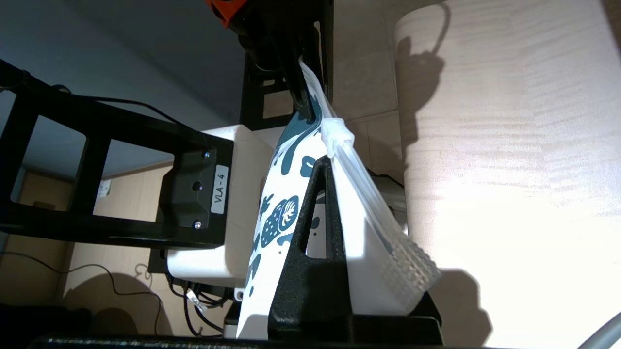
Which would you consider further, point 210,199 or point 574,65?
point 574,65

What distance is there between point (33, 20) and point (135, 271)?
111.0cm

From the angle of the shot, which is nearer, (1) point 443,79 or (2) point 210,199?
(2) point 210,199

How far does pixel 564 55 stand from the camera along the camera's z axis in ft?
1.022

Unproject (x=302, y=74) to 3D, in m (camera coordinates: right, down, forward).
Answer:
(-0.004, -0.054, 0.174)

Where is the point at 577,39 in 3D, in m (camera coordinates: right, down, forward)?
(0.269, -0.133, 0.311)

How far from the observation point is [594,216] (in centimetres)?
26.3

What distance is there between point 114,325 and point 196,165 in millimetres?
1552

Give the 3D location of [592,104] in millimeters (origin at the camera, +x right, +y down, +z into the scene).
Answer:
(264, -63, 289)

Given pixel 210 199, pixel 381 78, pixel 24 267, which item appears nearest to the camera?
pixel 210 199

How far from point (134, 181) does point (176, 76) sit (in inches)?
39.17

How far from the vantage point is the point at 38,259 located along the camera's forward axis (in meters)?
1.562

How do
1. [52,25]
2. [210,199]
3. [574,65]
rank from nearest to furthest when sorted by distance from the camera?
[210,199] → [574,65] → [52,25]

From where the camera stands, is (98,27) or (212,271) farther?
(98,27)

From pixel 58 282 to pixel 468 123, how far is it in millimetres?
2098

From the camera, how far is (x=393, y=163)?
3.536ft

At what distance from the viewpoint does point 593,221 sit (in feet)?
0.858

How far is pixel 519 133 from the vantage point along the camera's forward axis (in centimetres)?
30.6

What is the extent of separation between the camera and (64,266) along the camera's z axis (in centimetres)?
165.4

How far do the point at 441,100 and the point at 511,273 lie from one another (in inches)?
7.44

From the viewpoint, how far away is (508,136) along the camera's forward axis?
1.013ft

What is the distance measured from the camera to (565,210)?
271 millimetres

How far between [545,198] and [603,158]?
2.31 inches
